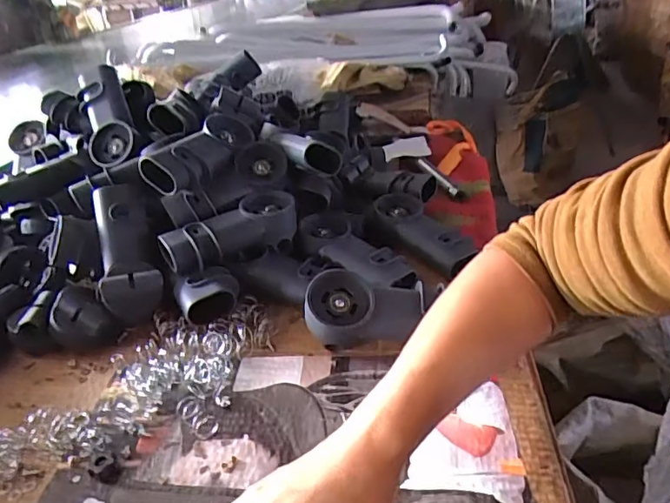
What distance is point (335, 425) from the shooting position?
18.14 inches

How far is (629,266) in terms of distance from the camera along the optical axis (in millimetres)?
294

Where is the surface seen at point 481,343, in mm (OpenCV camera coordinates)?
(94, 59, 334)

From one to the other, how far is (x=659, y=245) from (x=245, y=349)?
1.293 feet

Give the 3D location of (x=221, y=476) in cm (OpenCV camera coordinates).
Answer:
(-9.1, 18.1, 41.9)

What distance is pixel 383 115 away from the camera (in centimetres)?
113.5

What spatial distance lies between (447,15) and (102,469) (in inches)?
71.81

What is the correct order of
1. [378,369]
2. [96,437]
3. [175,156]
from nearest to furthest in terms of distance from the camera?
[96,437], [378,369], [175,156]

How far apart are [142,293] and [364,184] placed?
37.4cm

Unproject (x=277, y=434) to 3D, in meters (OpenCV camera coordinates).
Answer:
(-0.050, 0.159, 0.453)

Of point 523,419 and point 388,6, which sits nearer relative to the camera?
point 523,419

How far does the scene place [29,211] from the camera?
0.739 meters

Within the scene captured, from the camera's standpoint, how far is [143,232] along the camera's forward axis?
1.997 feet

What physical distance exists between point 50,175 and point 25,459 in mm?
397

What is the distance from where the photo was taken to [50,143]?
756mm

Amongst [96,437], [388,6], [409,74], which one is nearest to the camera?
[96,437]

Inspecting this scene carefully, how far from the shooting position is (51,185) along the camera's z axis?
0.709 meters

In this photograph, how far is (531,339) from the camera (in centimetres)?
35.0

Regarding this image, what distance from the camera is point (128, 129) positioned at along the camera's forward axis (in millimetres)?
693

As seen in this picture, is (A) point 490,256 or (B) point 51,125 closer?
(A) point 490,256

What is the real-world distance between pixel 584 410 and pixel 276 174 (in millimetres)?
546

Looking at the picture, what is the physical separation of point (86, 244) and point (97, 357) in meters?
0.143

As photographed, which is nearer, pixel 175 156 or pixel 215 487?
pixel 215 487
